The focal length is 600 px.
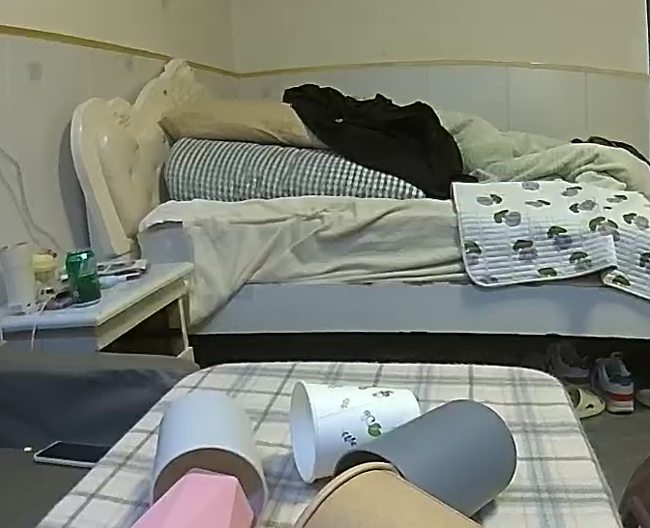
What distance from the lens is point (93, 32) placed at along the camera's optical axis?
1.738 metres

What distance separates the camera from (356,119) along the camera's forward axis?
1.849m

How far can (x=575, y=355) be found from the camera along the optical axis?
1.653m

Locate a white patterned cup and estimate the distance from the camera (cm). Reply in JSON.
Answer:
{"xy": [351, 419], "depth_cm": 38.9}

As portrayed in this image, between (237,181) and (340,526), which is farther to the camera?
(237,181)

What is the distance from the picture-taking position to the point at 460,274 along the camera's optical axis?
1.507 metres

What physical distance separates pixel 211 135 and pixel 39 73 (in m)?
0.627

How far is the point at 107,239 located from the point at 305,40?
5.727ft

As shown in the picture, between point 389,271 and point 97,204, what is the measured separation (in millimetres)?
825

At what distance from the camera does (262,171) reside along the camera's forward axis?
177.9cm

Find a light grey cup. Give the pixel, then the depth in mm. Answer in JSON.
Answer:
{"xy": [204, 440], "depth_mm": 333}

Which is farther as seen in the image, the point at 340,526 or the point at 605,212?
the point at 605,212

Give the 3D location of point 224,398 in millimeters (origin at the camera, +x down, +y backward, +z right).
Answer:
(93, -410, -71)

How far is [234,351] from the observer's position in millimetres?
1756

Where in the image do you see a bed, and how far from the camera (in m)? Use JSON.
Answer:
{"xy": [461, 259], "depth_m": 1.512}

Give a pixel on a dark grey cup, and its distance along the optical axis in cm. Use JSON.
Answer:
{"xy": [451, 448], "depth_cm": 32.2}

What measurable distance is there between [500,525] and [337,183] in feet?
4.674

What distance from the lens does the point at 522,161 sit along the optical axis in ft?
6.071

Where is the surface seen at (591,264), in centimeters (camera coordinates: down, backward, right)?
(-2.5, -139.3, 65.6)

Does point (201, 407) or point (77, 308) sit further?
point (77, 308)

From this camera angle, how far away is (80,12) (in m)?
1.660
